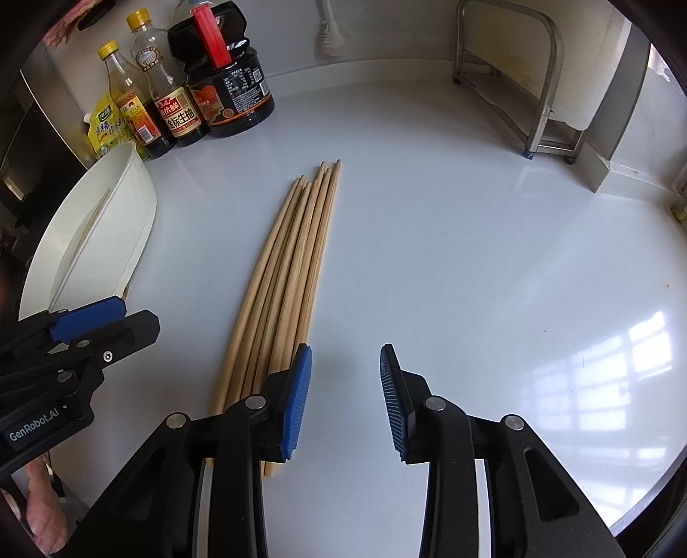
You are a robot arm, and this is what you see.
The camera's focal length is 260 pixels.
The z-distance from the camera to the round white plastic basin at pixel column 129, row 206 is 17.5 centimeters.
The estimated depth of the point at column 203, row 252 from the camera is 20.2 centimeters.
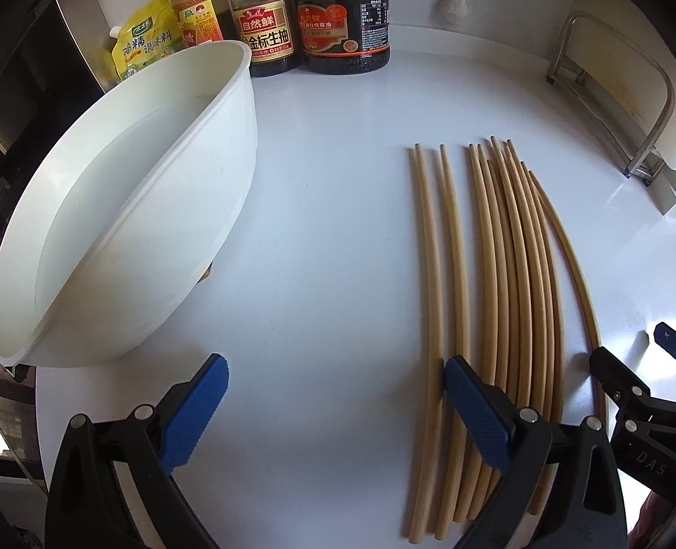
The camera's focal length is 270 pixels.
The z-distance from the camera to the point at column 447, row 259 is 13.6 centimeters.
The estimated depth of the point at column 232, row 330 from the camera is 13.0 centimeters.
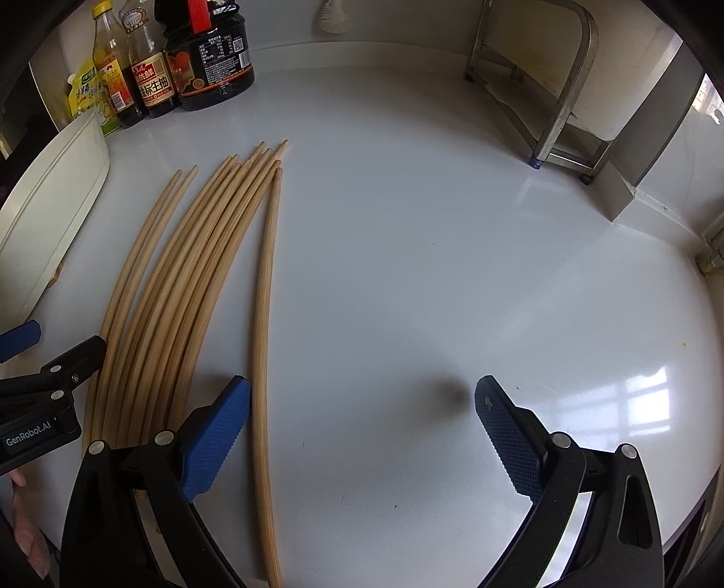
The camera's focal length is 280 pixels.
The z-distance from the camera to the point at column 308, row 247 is 14.3 centimeters.
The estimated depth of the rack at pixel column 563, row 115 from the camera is 13.1 centimeters.
